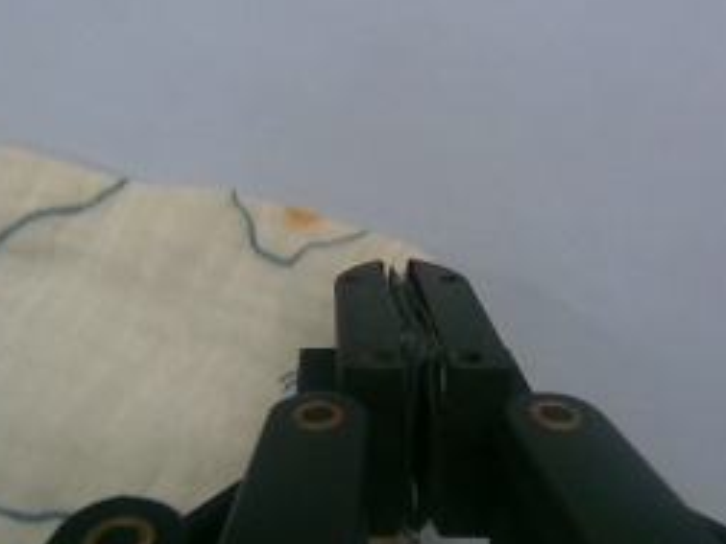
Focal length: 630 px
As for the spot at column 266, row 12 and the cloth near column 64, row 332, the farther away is the spot at column 266, row 12.
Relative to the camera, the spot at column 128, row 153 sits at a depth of 13.8 centimetres.
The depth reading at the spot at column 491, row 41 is 15.3 centimetres.
